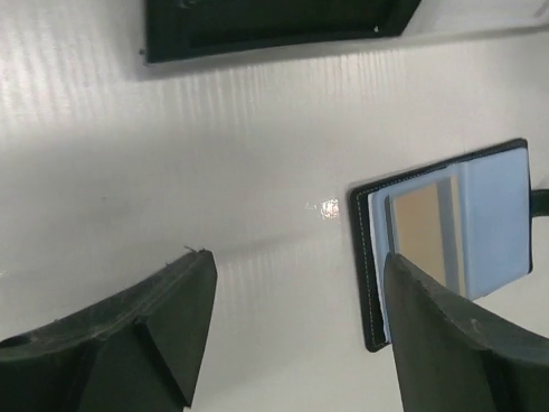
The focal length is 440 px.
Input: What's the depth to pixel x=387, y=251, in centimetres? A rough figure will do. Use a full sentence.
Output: In this image, the depth of pixel x=387, y=251 is roughly 25 cm.
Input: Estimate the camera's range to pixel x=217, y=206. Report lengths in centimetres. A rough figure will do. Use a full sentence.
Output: In camera coordinates, pixel x=217, y=206 has a depth of 21 cm.
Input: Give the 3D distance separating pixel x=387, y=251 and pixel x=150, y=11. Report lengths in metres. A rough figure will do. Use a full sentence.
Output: The straight-line distance between pixel x=387, y=251 and pixel x=150, y=11 is 0.18 m.
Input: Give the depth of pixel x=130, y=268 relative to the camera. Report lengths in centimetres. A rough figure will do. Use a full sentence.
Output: From where the picture was taken, pixel x=130, y=268 is about 20 cm away.
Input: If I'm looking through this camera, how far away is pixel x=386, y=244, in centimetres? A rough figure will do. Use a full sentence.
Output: In camera coordinates, pixel x=386, y=244 has a depth of 25 cm.
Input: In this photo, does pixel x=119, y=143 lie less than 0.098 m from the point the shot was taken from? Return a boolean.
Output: False
